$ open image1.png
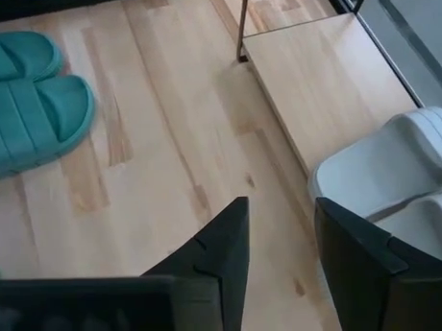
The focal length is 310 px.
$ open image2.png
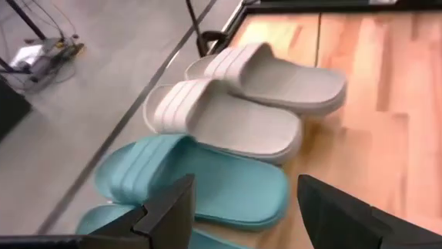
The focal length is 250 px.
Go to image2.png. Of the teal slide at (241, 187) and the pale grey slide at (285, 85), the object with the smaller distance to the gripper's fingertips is the teal slide.
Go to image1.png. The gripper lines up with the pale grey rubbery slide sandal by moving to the right.
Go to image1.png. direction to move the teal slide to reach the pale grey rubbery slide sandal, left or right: right
